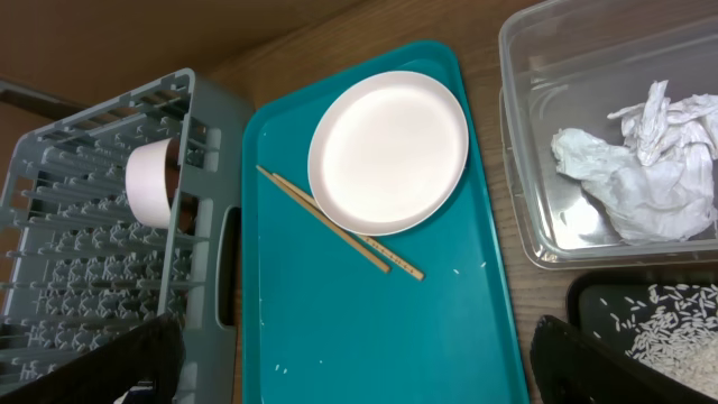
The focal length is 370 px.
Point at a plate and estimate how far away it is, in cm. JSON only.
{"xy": [389, 140], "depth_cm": 41.2}
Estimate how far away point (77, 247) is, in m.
0.600
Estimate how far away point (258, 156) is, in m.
0.509
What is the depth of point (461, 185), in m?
0.365
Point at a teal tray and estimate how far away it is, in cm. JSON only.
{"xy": [362, 336], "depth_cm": 37.7}
